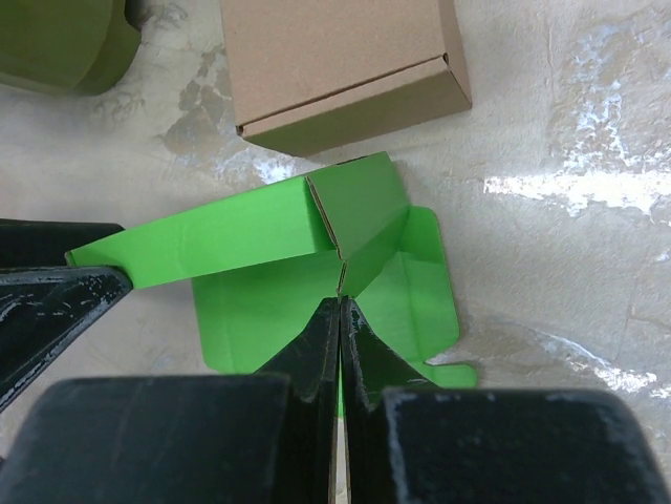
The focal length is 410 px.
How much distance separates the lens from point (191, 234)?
0.480 ft

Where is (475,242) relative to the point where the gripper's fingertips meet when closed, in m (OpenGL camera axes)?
(0.061, 0.025, -0.036)

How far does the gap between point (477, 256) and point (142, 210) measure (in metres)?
0.219

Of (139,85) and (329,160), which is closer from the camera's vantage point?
(329,160)

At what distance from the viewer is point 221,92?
9.62 inches

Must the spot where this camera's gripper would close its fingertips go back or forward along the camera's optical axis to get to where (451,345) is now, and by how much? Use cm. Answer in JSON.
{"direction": "forward", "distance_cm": 4.2}

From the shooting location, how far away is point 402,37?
0.144 meters

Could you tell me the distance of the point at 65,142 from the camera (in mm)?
311

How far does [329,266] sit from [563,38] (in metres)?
0.145

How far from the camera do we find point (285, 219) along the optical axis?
12.8cm

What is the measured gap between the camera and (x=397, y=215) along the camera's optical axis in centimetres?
17.9

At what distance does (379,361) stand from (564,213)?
124mm

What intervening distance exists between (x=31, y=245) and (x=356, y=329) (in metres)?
0.168

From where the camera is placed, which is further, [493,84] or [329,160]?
[329,160]

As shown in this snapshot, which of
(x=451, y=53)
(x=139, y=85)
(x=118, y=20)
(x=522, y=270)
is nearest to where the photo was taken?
(x=451, y=53)

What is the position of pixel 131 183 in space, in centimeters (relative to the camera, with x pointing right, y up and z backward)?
(-14.6, 5.2, -28.1)

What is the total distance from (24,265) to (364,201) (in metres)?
0.161

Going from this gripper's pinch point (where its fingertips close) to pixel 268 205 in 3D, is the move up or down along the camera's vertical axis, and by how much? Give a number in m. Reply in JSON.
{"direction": "up", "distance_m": 0.035}

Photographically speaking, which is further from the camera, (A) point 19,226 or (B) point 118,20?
(B) point 118,20

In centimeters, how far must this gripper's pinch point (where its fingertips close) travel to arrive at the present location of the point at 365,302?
5.9

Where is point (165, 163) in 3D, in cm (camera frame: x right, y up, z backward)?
(-11.6, 6.2, -26.6)

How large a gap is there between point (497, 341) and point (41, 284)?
0.606 ft

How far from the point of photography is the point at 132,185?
0.281 m

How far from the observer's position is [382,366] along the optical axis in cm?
8.5

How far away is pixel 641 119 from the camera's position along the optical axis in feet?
0.515

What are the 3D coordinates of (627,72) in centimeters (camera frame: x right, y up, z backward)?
(11.0, 7.2, -15.8)

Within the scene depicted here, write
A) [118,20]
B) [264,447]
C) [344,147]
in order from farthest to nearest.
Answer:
[118,20], [344,147], [264,447]
